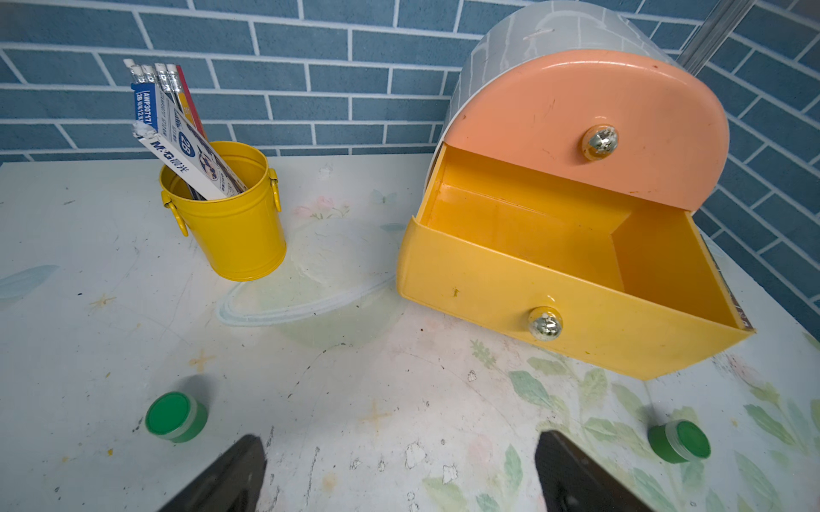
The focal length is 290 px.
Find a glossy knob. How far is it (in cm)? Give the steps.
Position in the image: (545, 322)
Edge pixels: (545, 306), (545, 341)
Size in the image = 341 - 306 = 35 px
Actual size ≈ 2.3 cm
Depth = focal length × actual size / size in the image = 290 × 2.3 / 35 = 19.1 cm
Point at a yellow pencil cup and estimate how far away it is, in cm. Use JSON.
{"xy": [235, 226], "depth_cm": 28.8}
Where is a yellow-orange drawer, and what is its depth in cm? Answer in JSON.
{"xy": [519, 239], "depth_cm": 30.9}
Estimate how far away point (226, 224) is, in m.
0.284
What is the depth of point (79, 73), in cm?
36.5
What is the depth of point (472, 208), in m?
0.325
